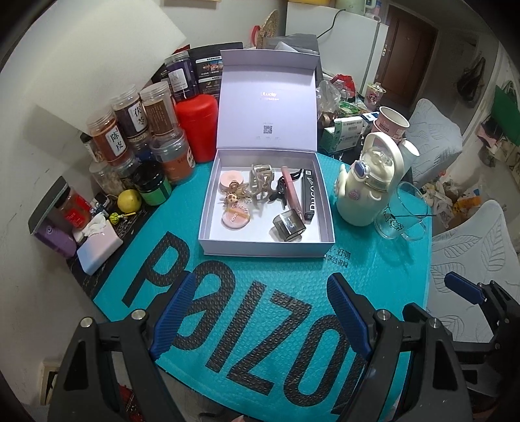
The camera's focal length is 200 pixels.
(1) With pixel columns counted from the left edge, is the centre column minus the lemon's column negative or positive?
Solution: Positive.
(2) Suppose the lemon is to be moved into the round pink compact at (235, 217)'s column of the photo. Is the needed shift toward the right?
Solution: Yes.
